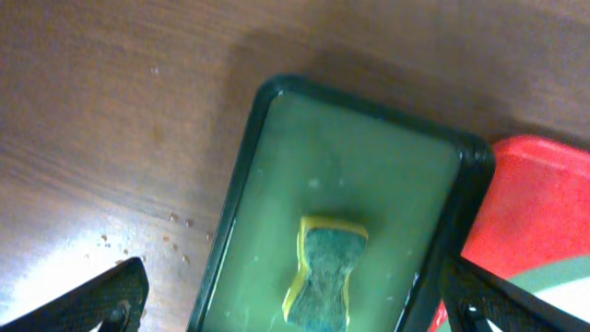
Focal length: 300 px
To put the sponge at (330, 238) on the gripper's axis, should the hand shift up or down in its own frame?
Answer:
down
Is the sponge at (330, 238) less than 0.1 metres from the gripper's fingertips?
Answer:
no
